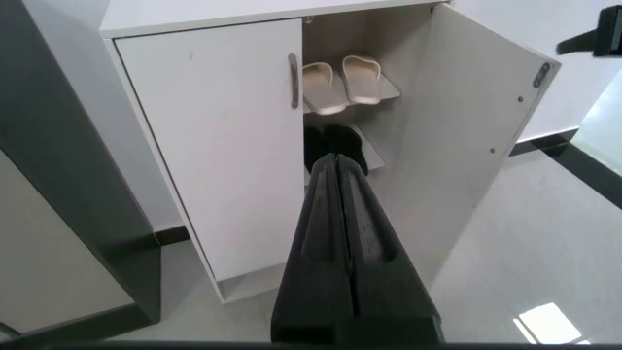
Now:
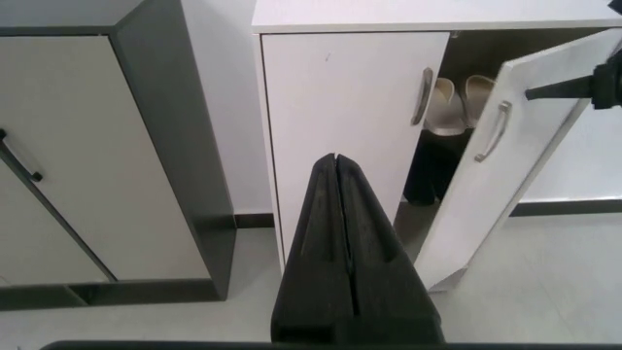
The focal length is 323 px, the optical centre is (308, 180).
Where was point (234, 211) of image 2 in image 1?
[153, 229]
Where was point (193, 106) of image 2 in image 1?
[75, 126]
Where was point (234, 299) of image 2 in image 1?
[169, 319]
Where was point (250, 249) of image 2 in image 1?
[179, 264]
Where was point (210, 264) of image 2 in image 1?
[132, 289]
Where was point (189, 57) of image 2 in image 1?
[57, 75]
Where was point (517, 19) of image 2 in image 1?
[355, 1]
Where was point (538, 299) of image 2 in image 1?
[451, 248]
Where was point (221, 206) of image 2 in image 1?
[134, 227]
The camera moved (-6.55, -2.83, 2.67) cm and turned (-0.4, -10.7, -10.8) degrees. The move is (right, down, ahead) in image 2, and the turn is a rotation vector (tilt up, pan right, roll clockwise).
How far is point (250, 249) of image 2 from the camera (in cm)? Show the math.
In image 1: (179, 264)
Lens distortion: small
Corrected for the turn = (179, 264) rotated by (0.4, 10.7, 10.8) degrees = (232, 238)
Disparity in x = 232 - 250 = -18 px
Pixels from centre = 232 - 308 = -76 px
Depth = (focal length * move right - pixels from centre * move ahead) / disparity = (323 * (-6.55) - (-76) * 2.67) / (-18) = (-2115.65 - (-202.92)) / (-18) = -1912.73 / (-18) = 106.3 cm
